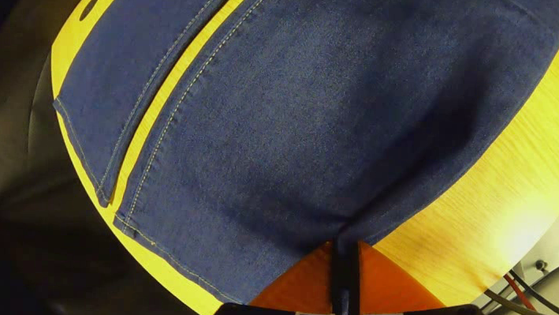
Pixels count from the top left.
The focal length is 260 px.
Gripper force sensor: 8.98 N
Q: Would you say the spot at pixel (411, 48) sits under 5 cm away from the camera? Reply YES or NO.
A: NO
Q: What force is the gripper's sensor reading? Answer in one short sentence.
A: The gripper force sensor reads 8.98 N.
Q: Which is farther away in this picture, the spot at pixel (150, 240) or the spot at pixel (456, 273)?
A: the spot at pixel (150, 240)
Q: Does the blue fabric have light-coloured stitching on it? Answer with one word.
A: Yes
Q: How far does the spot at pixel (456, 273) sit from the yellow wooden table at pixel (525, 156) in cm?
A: 8.4 cm
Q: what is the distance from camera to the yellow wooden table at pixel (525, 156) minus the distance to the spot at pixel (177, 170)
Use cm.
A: -6.9 cm
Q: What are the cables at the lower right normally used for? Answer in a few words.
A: Carrying power or signals
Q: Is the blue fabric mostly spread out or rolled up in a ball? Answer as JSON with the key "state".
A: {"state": "spread out"}
